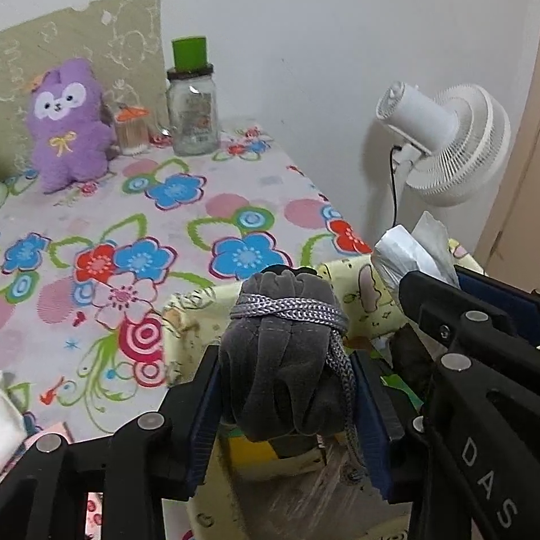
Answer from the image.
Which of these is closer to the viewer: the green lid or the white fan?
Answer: The green lid.
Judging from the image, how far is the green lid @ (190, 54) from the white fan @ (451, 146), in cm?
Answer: Approximately 51.0 cm.
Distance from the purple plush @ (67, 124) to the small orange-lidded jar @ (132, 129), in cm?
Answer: Approximately 11.6 cm.
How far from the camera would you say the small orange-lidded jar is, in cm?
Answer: Approximately 51.1 cm.
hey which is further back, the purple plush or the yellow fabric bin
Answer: The purple plush.
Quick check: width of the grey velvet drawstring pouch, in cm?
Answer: Approximately 4.0 cm.
